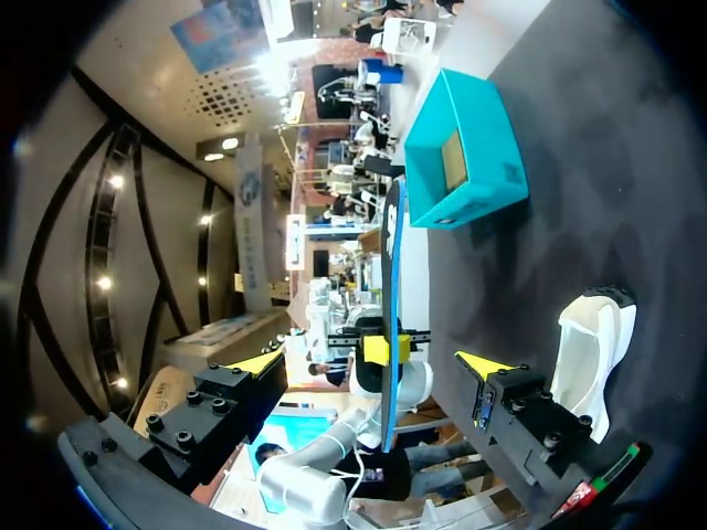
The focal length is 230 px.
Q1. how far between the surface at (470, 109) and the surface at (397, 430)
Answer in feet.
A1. 5.8ft

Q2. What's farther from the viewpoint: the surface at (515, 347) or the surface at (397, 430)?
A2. The surface at (397, 430)

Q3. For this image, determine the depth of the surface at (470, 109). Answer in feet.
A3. 1.1ft

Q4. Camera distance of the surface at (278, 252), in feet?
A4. 21.1ft

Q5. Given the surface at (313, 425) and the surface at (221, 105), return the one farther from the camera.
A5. The surface at (221, 105)

